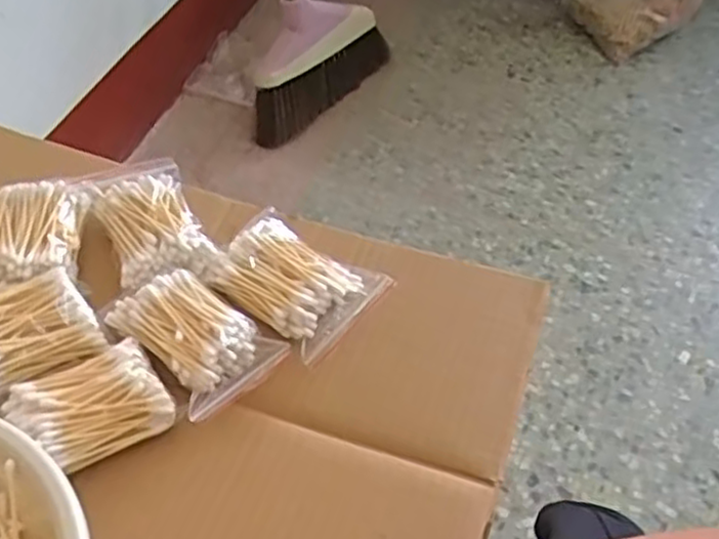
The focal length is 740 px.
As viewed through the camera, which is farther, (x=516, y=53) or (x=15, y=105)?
(x=516, y=53)

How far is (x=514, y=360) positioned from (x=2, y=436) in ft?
0.92

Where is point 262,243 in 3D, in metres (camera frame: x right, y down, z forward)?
(-0.063, -0.017, 0.480)

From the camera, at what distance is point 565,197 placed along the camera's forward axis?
1.24 m

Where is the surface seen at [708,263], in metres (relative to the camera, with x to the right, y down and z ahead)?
(0.550, -0.009, 1.171)

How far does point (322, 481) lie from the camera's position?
1.330 ft

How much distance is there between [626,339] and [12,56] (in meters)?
1.12

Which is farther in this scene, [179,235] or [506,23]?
[506,23]

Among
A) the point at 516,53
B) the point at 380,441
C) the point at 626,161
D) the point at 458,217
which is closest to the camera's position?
the point at 380,441

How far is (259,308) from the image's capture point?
46.2 centimetres

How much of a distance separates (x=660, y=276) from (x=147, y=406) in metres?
0.94

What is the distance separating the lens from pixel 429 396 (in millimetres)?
441

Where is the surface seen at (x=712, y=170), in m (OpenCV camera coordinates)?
(0.634, -0.177, 1.333)

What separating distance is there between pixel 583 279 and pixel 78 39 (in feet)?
3.07

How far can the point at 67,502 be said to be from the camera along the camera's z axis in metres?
0.33

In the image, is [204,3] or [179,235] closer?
[179,235]

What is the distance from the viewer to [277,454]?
0.41 meters

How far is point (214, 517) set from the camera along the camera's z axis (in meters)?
0.40

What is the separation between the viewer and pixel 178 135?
4.154 ft

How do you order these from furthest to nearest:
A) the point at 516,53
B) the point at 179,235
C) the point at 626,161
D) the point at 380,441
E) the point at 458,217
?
the point at 516,53
the point at 626,161
the point at 458,217
the point at 179,235
the point at 380,441

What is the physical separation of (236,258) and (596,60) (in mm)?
1297

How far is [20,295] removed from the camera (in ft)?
1.42
